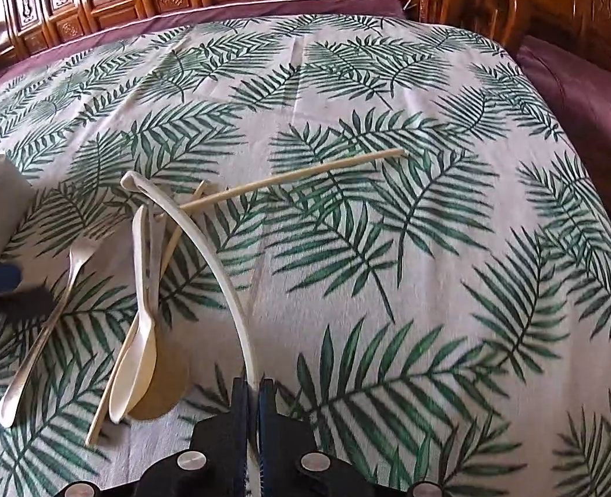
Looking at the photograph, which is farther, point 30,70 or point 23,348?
point 30,70

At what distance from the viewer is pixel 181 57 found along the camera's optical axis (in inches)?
16.64

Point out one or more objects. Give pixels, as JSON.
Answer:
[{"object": "long white ladle-like spoon", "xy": [208, 259]}]

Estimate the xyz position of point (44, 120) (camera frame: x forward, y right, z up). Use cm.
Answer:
(37.6, -34.5, 19.4)

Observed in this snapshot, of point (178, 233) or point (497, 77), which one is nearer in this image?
point (178, 233)

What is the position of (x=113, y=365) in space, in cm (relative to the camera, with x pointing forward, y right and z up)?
(17.6, -11.0, -6.5)

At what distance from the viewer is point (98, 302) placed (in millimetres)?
201

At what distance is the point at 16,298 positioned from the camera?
5.56 inches

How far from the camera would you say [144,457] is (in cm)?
14.6

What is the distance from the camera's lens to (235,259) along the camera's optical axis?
0.22 m

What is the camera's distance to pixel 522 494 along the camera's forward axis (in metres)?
0.13

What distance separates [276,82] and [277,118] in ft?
0.23

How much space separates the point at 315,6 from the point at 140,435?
1062mm

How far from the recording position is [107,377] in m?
0.17

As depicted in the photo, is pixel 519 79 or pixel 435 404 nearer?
pixel 435 404

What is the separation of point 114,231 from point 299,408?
0.18 meters

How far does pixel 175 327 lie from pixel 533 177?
0.995ft

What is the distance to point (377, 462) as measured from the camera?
0.477 feet
